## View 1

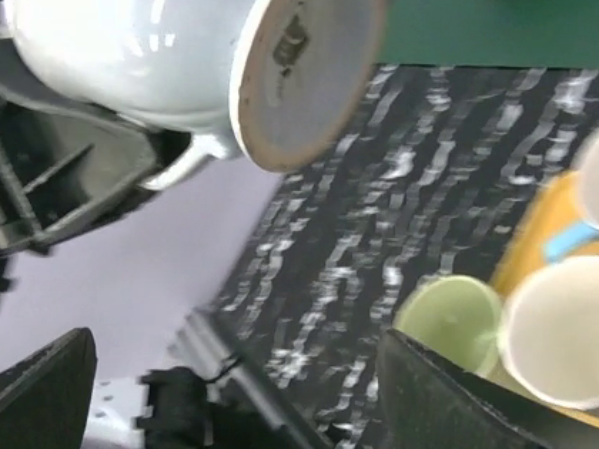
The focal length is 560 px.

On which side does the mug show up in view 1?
right
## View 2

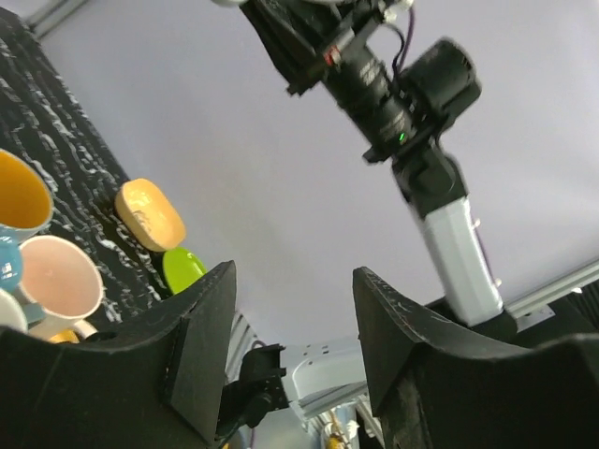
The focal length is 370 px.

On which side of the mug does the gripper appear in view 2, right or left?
right
